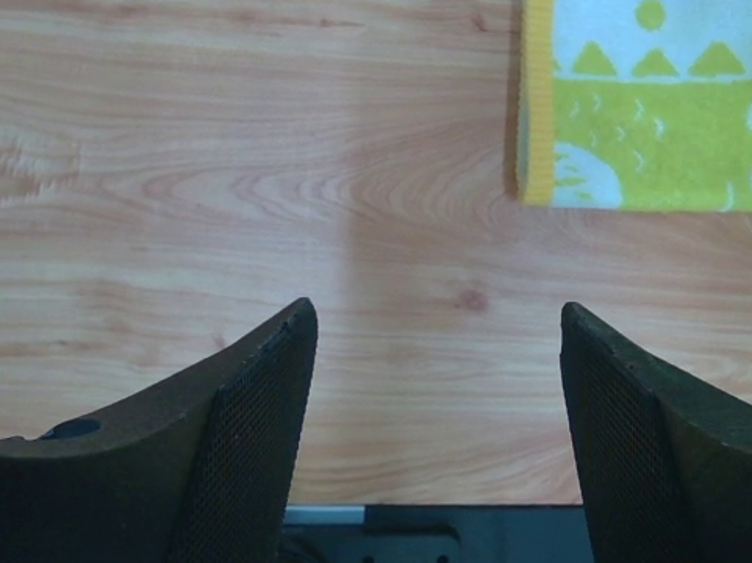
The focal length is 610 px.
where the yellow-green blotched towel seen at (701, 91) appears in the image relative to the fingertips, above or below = above
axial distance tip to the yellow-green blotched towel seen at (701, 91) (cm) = 18.5
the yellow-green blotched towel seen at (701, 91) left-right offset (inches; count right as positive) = +5.4
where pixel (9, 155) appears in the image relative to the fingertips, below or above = above
